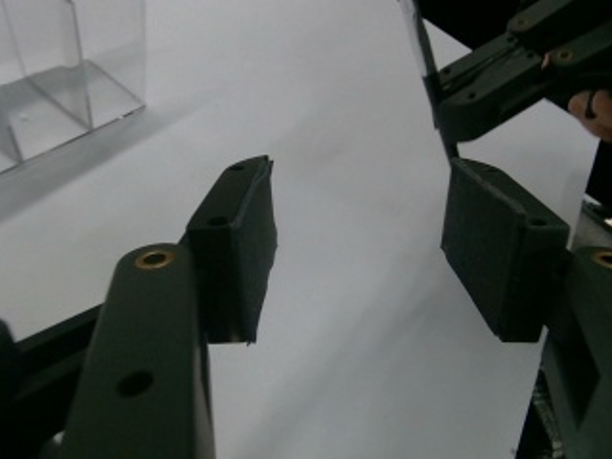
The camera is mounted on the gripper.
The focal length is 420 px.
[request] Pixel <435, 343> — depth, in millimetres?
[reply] 238 millimetres.
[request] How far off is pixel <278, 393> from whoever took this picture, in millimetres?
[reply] 199 millimetres.
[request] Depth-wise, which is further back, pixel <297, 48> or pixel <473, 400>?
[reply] Pixel <297, 48>.
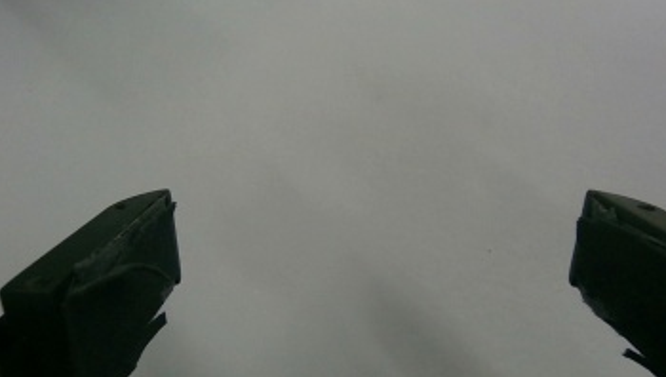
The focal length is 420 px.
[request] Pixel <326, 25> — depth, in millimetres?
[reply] 233 millimetres.
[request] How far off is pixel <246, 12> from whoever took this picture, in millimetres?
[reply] 241 millimetres.
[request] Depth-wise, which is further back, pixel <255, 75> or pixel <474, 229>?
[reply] Pixel <255, 75>.
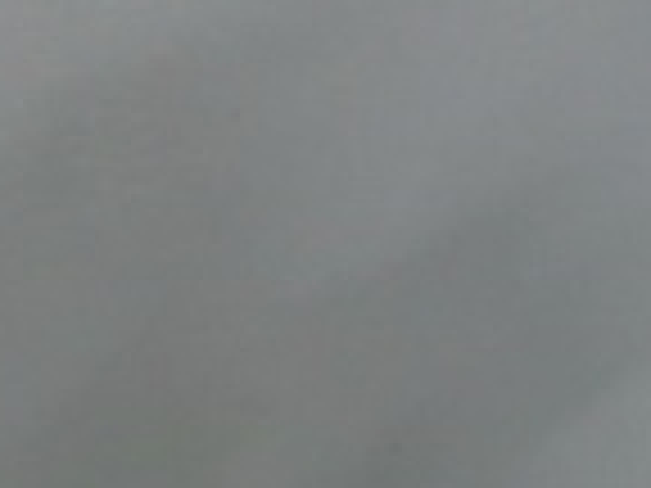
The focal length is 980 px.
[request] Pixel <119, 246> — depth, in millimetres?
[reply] 193 millimetres.
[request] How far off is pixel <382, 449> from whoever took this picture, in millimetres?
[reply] 176 millimetres.
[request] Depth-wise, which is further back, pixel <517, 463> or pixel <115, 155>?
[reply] Pixel <115, 155>.
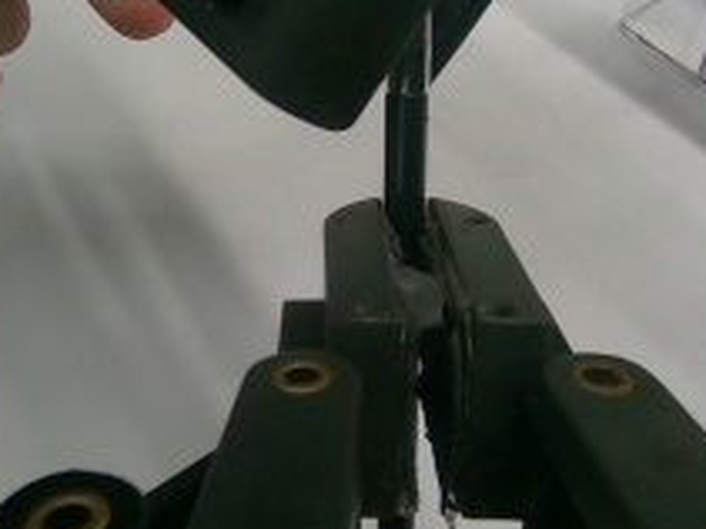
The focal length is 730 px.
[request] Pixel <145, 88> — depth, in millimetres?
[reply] 301 millimetres.
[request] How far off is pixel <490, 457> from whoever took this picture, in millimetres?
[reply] 80 millimetres.
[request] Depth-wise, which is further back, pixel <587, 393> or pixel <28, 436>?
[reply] Pixel <28, 436>.
